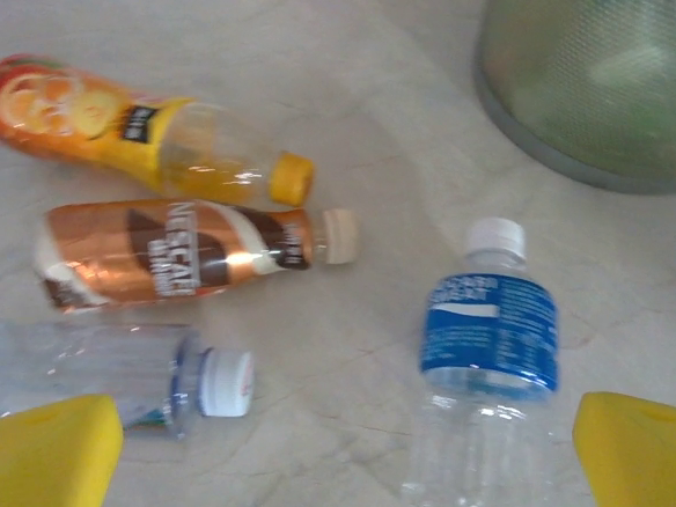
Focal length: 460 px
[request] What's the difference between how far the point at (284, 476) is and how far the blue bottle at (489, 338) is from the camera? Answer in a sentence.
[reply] In this image, the point at (284, 476) is behind the blue bottle at (489, 338) by roughly 3.4cm.
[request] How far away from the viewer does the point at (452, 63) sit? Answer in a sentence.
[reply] From where the picture was taken, the point at (452, 63) is about 35.9cm away.
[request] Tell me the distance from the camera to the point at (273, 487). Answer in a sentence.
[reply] Relative to the camera, the point at (273, 487) sits at a depth of 22.8cm.
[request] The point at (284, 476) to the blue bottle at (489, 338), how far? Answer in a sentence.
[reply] The vector from the point at (284, 476) to the blue bottle at (489, 338) has a length of 12.5cm.
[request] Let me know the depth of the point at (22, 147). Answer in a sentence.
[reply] The range from the camera to the point at (22, 147) is 28.4cm.
